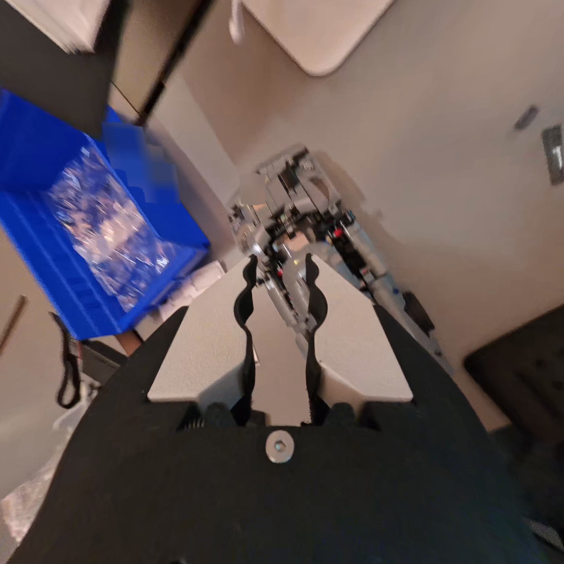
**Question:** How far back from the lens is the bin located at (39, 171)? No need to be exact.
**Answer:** around 37 centimeters

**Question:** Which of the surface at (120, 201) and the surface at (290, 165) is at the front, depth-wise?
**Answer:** the surface at (290, 165)

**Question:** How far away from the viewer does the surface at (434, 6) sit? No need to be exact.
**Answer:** around 22 centimeters

